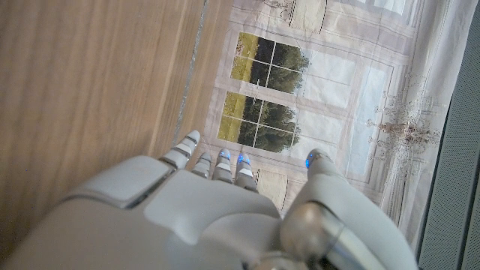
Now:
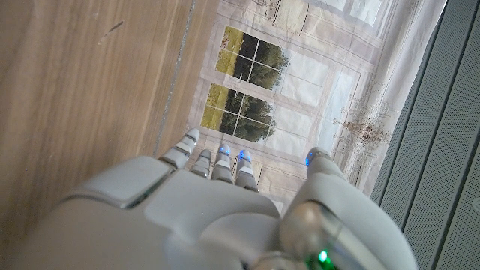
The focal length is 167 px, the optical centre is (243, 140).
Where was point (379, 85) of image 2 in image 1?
[418, 78]
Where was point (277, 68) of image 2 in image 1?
[297, 70]
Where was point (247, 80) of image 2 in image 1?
[265, 85]
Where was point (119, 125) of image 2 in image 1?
[119, 128]
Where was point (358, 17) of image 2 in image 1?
[384, 7]
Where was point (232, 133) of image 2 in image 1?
[252, 144]
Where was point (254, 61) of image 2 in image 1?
[271, 64]
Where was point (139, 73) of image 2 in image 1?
[146, 62]
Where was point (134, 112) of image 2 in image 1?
[140, 112]
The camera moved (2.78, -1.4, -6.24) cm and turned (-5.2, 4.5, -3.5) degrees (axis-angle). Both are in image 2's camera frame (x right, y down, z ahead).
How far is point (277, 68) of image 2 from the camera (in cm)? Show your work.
Match in image 1: (297, 70)
Lens distortion: small, but non-square pixels can throw off triangulation
Estimated depth ≈ 62.6 cm
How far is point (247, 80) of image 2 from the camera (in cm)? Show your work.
Match in image 1: (265, 85)
Lens distortion: small
Corrected for the turn = (265, 85) rotated by (5.2, -4.5, 3.5) degrees = (256, 69)
Parallax in y = 69 − 80 = -11 px
Pixels from centre = 69 − 140 = -71 px
Depth = (focal length × move down − pixels from centre × move ahead) / parallax = (167 × (-1.4) − (-71) × (-6.24)) / (-11) = (-233.8 − 443.04) / (-11) = -676.84 / (-11) = 61.5 cm
